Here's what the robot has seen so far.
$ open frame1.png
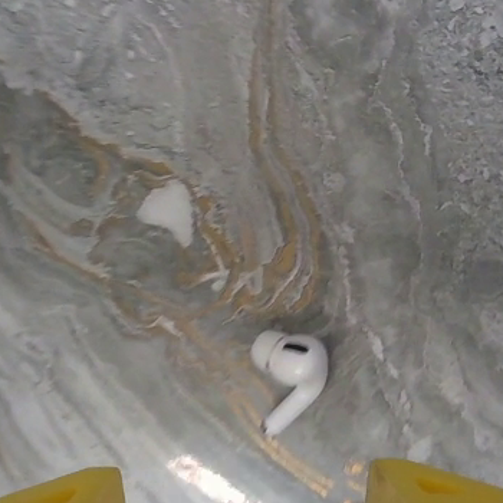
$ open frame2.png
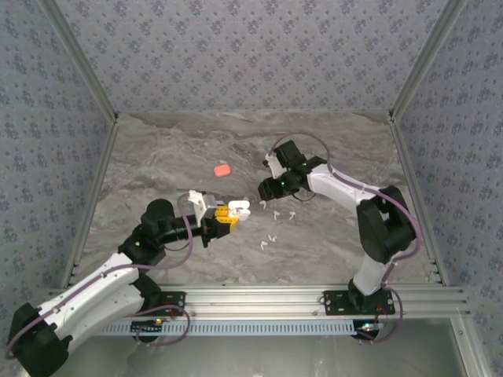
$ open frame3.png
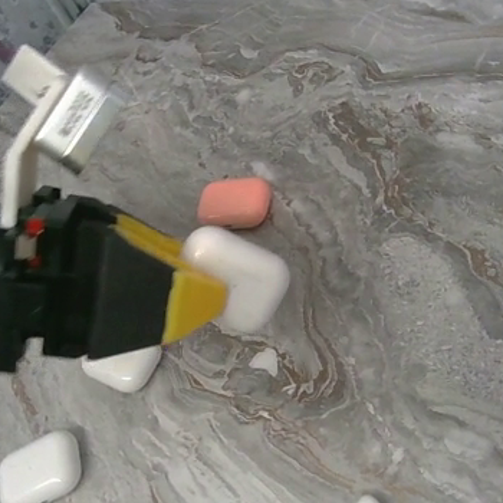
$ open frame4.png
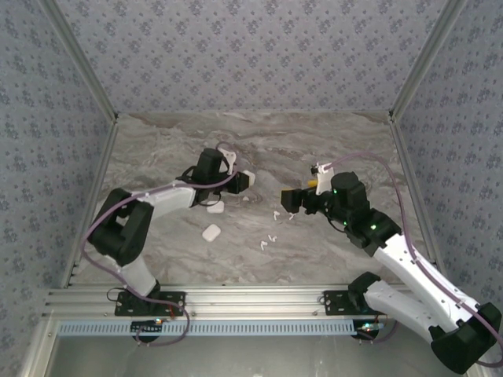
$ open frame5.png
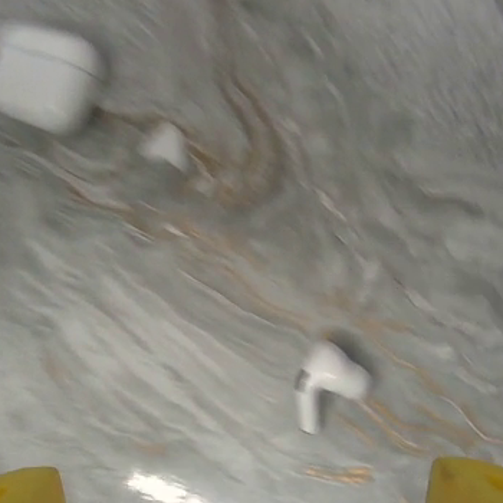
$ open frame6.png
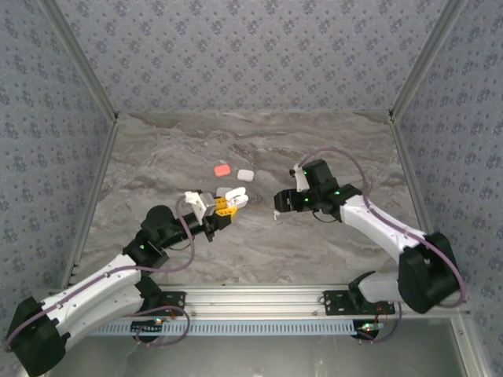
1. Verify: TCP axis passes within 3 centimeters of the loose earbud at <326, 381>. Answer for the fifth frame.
no
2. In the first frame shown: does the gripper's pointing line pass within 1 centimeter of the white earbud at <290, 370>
no
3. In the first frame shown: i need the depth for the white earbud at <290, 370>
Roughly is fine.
Looks like 16 centimeters.
